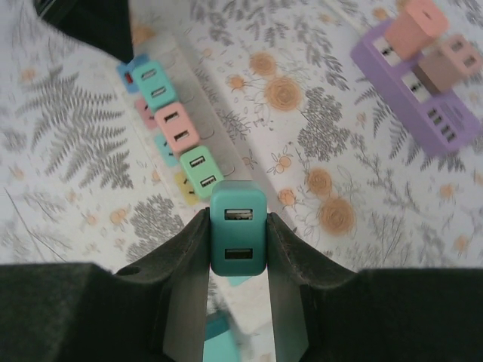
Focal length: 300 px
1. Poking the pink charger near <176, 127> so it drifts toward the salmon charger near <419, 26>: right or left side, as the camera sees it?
left
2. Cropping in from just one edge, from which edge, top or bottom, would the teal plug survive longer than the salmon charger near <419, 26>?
top
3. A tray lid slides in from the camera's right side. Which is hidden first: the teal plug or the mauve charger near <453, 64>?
the mauve charger
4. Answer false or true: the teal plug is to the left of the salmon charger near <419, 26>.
true
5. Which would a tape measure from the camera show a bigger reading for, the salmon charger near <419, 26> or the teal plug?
the salmon charger
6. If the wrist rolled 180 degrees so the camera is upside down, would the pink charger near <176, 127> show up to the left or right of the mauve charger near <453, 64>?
right
